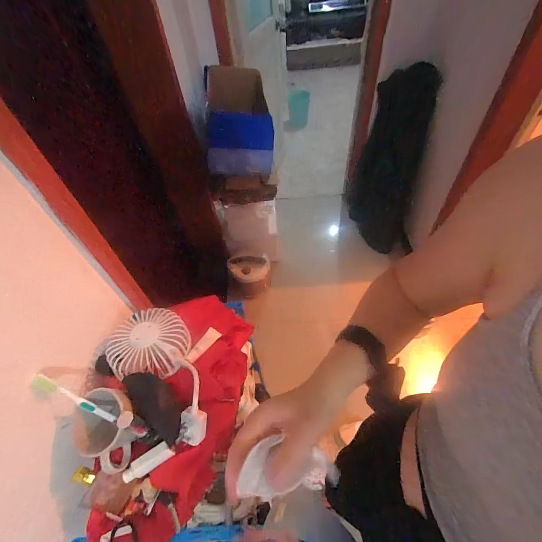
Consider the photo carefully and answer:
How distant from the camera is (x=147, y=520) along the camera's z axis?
429mm

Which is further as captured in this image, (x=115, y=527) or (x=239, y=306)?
(x=239, y=306)

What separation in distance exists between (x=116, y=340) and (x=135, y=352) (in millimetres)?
47

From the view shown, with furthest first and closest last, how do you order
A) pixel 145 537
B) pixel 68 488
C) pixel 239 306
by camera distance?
1. pixel 239 306
2. pixel 68 488
3. pixel 145 537

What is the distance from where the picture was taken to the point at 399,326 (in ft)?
1.241

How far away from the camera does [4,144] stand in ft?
1.344

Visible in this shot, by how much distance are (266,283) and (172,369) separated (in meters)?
1.260

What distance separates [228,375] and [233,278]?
4.015 feet

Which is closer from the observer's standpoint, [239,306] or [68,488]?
[68,488]

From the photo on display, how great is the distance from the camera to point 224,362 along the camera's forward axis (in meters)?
0.516

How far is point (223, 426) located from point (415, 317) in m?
0.352

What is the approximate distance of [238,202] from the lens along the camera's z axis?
1.432 meters

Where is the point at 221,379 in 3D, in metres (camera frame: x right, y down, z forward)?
(-0.086, 0.188, 0.496)

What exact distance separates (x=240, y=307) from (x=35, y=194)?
1.369ft

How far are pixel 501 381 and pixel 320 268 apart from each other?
77.69 inches

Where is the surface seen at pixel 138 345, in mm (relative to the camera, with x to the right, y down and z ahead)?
(-237, 134, 514)

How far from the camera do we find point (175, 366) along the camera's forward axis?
52.6 cm

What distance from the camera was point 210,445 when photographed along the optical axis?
1.549 ft

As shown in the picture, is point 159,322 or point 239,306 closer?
point 159,322

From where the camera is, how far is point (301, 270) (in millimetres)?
2172

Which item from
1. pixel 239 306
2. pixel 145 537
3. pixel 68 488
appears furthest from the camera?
pixel 239 306

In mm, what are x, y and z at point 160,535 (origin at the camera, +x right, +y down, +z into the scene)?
(-162, 386, 420)

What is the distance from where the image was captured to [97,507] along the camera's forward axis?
17.47 inches
